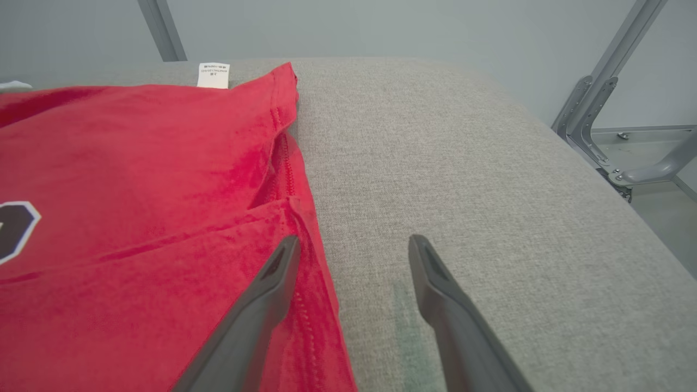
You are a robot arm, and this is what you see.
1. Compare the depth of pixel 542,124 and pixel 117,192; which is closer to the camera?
pixel 117,192
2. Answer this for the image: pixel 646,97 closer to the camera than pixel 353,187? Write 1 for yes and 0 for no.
0
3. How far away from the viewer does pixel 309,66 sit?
roughly 0.279 m
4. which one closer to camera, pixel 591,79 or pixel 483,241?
pixel 483,241
